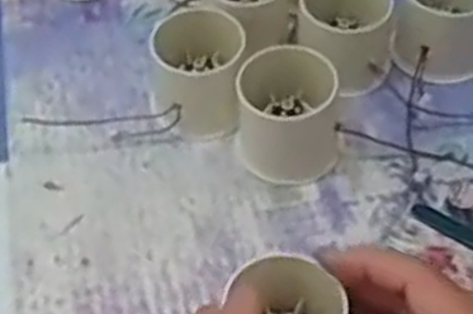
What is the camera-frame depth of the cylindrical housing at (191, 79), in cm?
50.3
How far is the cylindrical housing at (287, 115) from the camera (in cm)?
47.8
